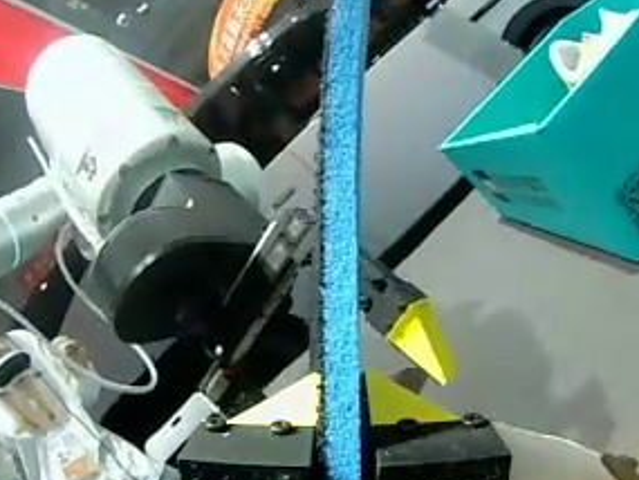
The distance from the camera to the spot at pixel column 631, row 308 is 0.288 metres.
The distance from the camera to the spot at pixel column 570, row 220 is 0.387 metres.
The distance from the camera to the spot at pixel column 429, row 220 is 2.654 metres.
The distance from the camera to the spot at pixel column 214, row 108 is 2.637 metres.
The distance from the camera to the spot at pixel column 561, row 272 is 0.414 metres.
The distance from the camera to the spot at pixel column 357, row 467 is 0.081 metres.
